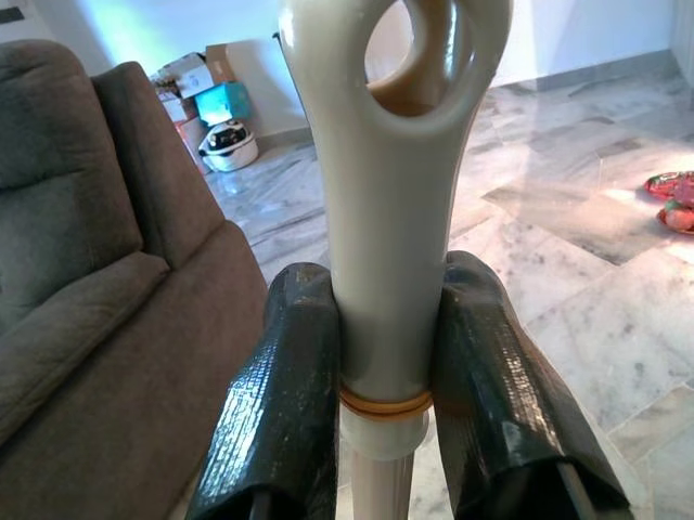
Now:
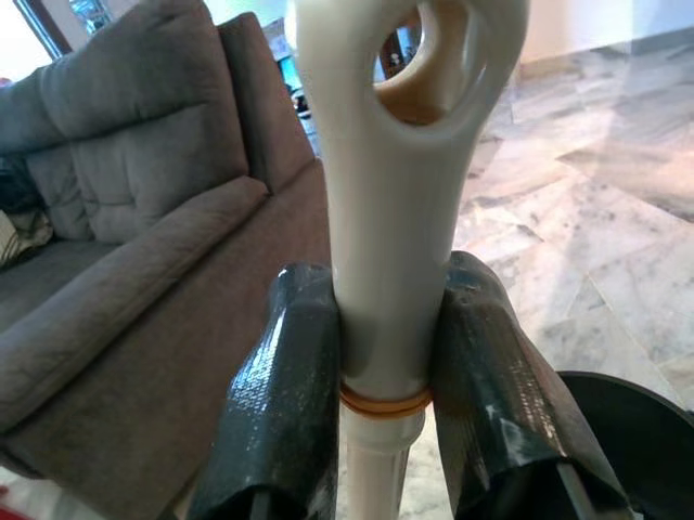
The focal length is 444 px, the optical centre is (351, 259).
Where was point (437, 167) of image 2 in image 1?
on the gripper
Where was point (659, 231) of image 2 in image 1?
[588, 274]
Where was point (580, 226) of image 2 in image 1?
[513, 272]
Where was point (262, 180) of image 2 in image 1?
[160, 254]
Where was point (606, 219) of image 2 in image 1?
[536, 263]
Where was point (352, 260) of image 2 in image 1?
moved
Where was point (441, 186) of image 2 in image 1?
on the gripper
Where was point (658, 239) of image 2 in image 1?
[588, 284]
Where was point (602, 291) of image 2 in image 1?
[541, 346]
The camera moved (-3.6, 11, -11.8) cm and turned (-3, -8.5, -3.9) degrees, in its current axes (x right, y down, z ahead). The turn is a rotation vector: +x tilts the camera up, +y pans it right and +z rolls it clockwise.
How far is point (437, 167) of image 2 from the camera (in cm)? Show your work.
Match in image 1: it moves with the camera, so can't triangulate
Depth by eye ≈ 6.2 cm
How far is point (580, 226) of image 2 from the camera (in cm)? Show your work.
Match in image 1: (513, 272)
Lens distortion: small
Corrected for the turn = (513, 272) rotated by (3, 8.5, 3.9) degrees = (592, 263)
Parallax in y = 263 - 226 = 37 px
Pixels from centre = 263 - 259 = 4 px
Depth = (focal length * move down - pixels from centre * move ahead) / parallax = (444 * 11 - 4 * (-11.8)) / 37 = (4884 - (-47.2)) / 37 = 4931.2 / 37 = 133.3 cm
